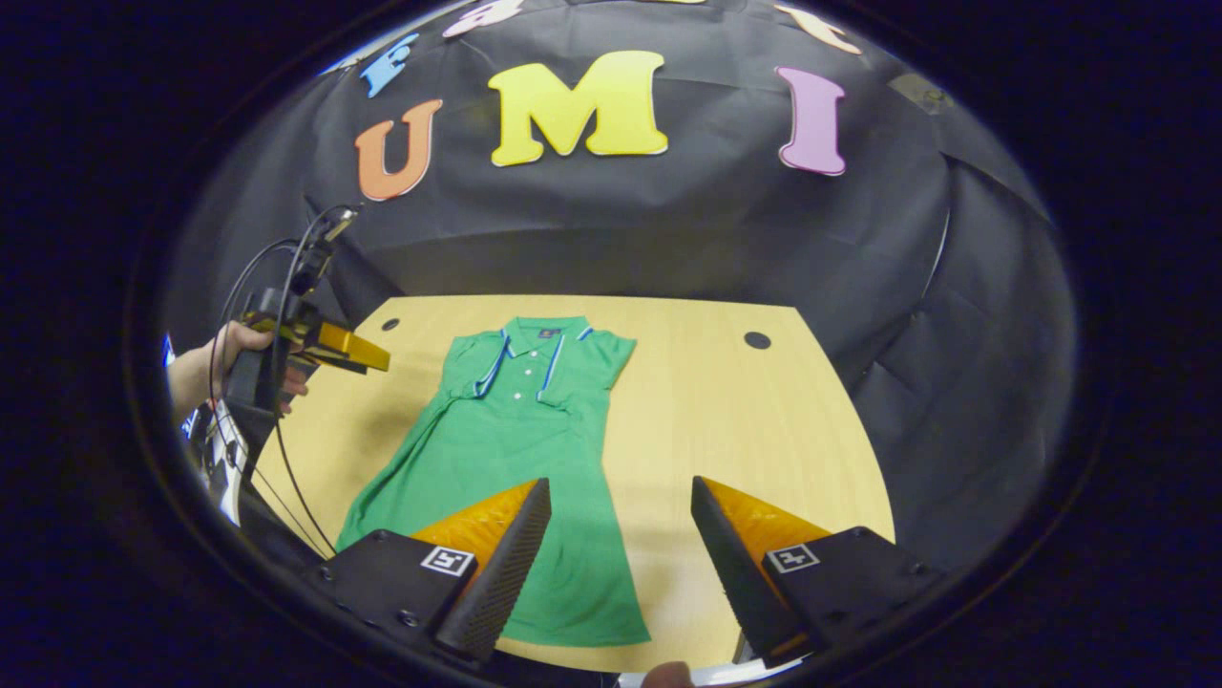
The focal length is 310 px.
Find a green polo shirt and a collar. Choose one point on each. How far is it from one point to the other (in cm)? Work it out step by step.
Green polo shirt: at (507, 431), depth ≈ 38.7 cm
Collar: at (523, 342), depth ≈ 54.9 cm
Offset across the image ≈ 14.4 cm
Depth offset = 54.9 − 38.7 = 16.2 cm
Straight-line distance = √(offset across the image² + depth offset²) = √(14.4² + 16.2²) = 21.7 cm
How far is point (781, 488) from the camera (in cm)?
29.4
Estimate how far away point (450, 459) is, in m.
0.34
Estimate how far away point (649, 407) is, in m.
0.42
